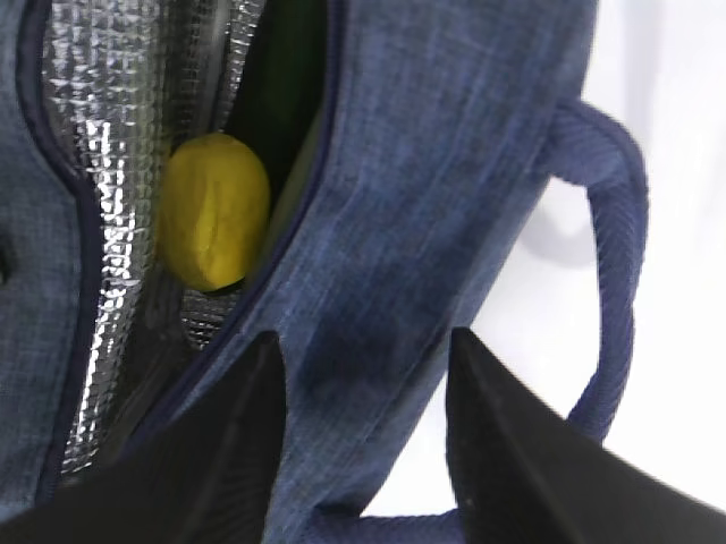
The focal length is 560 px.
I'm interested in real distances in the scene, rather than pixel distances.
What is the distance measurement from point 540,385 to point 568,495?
0.761 feet

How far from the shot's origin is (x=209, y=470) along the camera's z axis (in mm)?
70

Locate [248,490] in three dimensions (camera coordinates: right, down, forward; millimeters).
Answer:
(-19, 38, 90)

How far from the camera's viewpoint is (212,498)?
0.221 feet

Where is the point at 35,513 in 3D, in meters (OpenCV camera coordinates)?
(-0.036, 0.028, 0.060)

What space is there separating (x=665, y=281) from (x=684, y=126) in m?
0.07

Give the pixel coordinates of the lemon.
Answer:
(217, 211)

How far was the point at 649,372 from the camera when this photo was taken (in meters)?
0.26

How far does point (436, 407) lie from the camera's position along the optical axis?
30.9 cm

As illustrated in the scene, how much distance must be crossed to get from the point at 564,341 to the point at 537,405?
20.2 cm

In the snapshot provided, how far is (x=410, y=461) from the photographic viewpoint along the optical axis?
0.32 meters

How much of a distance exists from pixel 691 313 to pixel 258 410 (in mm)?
226

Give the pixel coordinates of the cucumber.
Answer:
[289,79]

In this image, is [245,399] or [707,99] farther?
[707,99]

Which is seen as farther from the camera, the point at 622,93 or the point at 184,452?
the point at 622,93

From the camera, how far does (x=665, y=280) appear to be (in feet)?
0.83

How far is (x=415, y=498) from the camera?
12.71 inches

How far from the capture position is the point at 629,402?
10.51 inches

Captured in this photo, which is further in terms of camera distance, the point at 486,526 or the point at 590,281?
the point at 590,281
